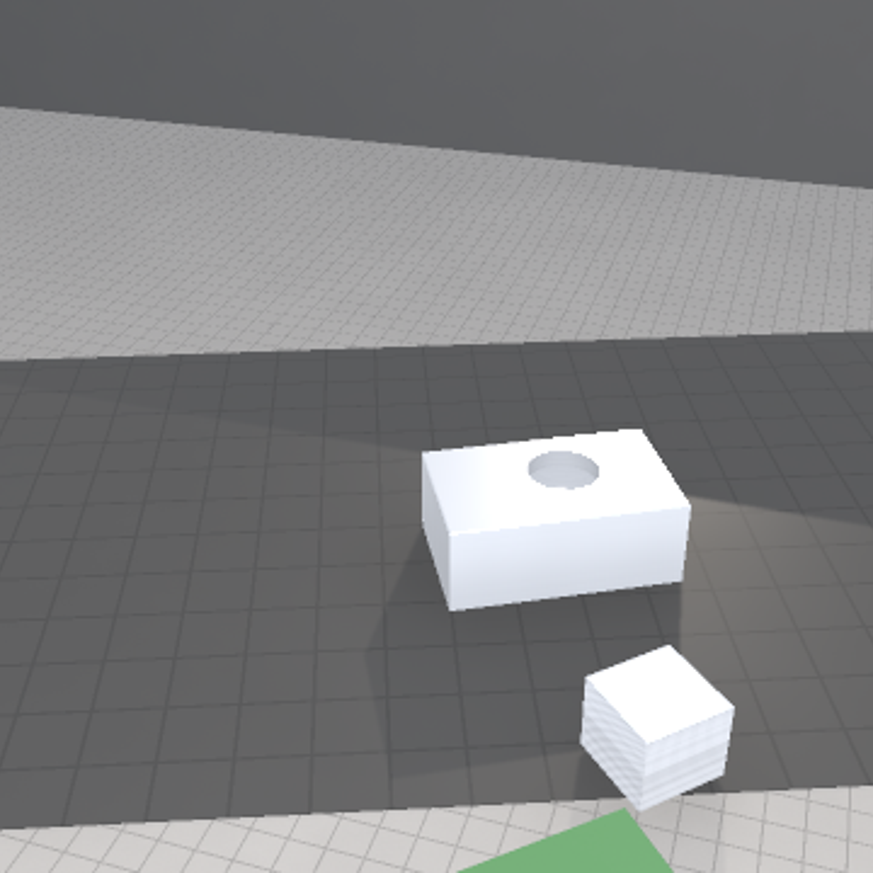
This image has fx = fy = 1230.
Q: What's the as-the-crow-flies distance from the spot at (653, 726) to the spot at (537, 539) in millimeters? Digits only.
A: 87
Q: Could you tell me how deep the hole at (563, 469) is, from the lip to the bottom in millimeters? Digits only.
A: 6
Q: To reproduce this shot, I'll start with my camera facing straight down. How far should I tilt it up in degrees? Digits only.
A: 59
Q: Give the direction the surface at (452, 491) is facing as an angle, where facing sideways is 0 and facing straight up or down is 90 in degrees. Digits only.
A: 89
